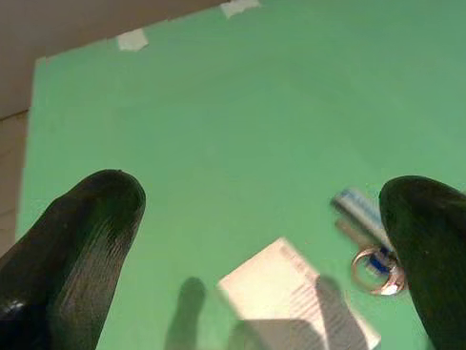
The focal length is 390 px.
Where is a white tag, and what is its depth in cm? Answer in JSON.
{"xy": [295, 301], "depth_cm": 21.6}
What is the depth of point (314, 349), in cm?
19.8
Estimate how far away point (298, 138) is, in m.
0.303
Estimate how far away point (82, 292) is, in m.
0.070
